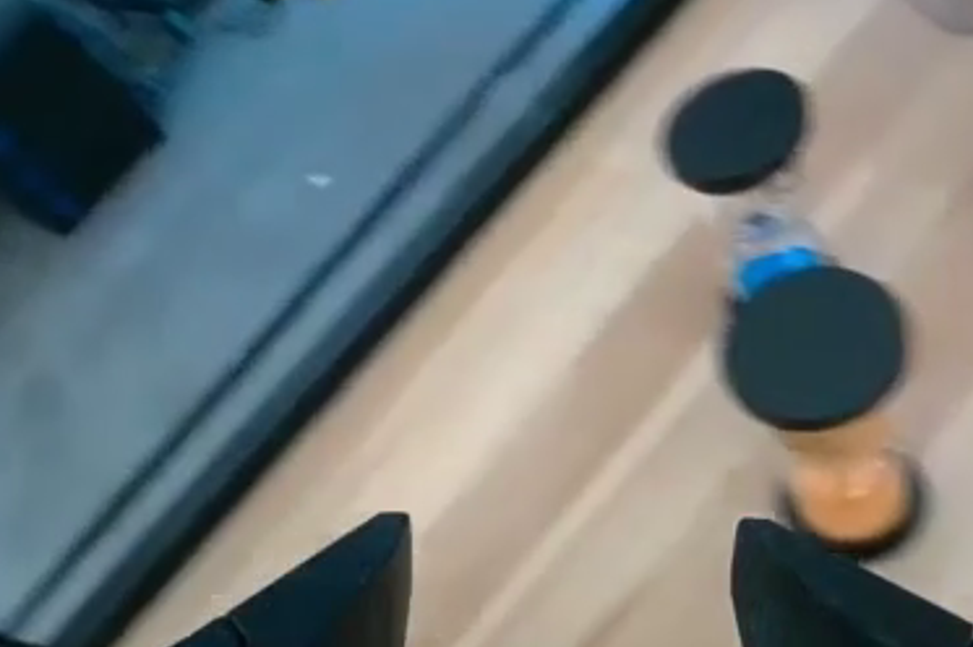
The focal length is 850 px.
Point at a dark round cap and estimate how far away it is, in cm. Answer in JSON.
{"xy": [815, 335], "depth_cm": 21.2}
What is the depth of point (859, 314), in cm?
21.0
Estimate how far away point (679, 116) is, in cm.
27.3
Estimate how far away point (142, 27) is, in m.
2.927
